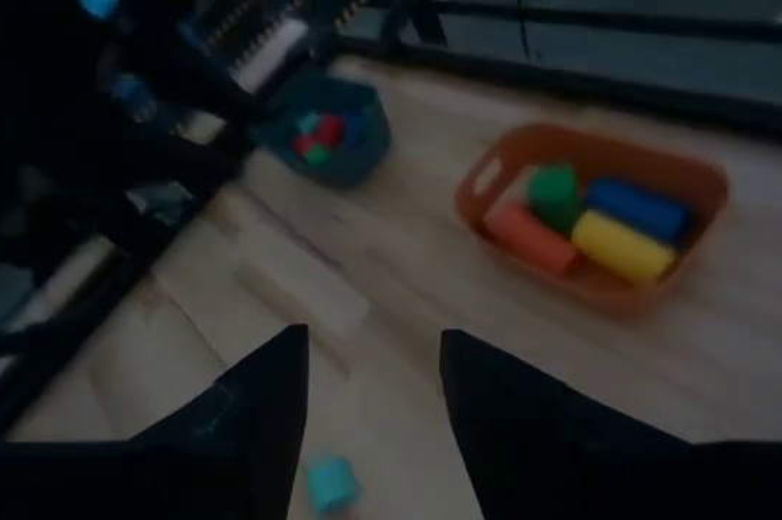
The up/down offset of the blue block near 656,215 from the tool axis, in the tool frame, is 2.2cm down.
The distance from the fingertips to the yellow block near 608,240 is 27.0cm.
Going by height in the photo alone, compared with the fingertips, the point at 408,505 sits lower.
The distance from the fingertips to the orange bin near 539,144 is 31.7cm.
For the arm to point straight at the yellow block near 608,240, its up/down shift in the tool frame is 4.0cm down.
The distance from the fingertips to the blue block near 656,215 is 28.6cm.
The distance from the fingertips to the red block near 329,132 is 43.0cm.
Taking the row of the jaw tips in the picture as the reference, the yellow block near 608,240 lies above it.
